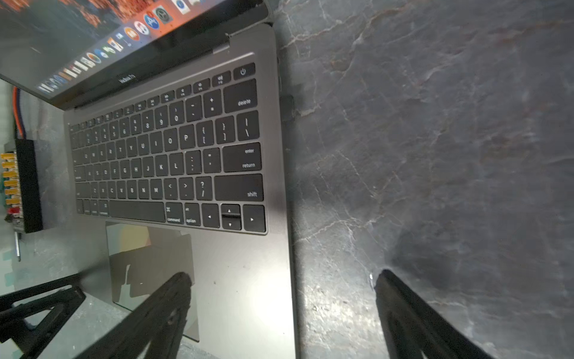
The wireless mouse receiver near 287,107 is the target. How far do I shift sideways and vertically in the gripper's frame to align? Right 0.1 inches; up 2.6 inches
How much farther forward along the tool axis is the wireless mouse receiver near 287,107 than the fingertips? 2.6 inches
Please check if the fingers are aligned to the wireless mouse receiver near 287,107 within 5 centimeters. No
